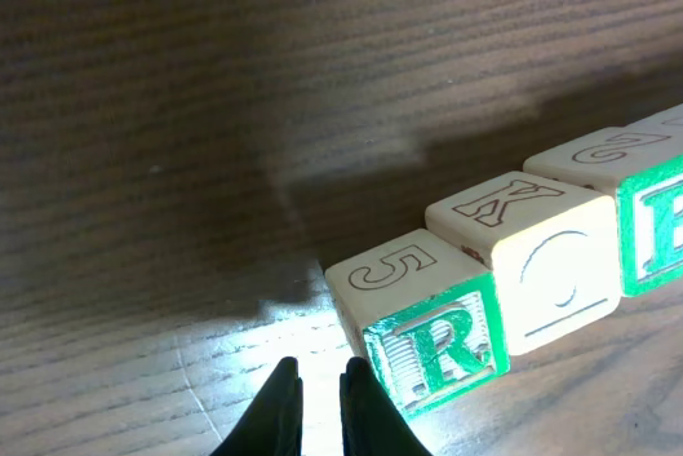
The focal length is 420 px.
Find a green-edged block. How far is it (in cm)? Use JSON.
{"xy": [462, 309], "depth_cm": 8.4}
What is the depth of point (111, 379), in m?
0.105
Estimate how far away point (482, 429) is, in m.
0.141
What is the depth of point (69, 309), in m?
0.098
